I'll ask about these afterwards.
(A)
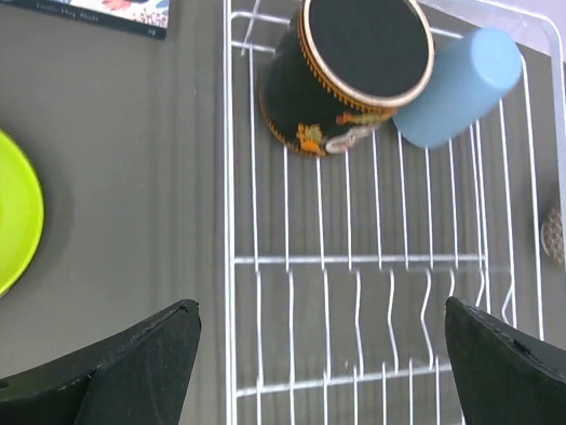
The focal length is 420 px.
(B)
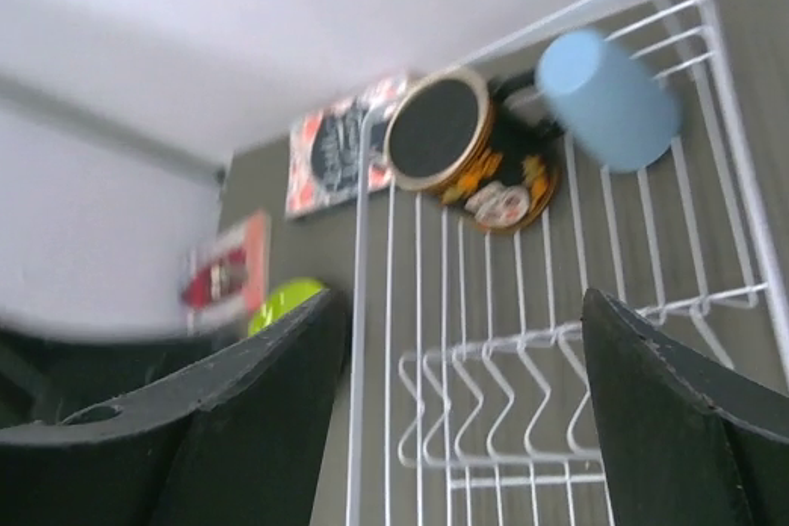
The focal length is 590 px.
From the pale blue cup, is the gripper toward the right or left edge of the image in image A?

left

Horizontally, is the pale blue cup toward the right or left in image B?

right

